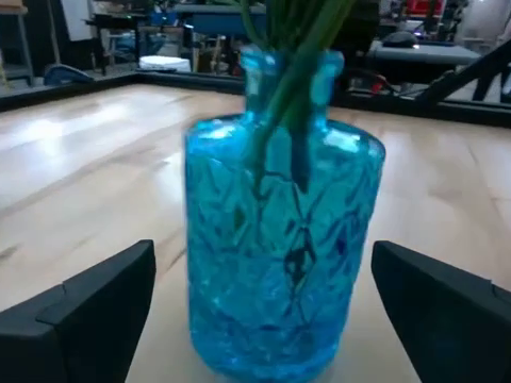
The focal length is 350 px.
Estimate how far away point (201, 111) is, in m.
0.486
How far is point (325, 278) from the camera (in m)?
0.104
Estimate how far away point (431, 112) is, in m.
0.496
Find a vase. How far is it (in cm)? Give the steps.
Location: (278, 228)
Edge pixels: (186, 214), (371, 214)
Size in the image = 371 - 186 = 185 px
Actual size ~ 5.6 cm
Depth = focal length * actual size / size in the image = 350 * 5.6 / 185 = 10.6 cm
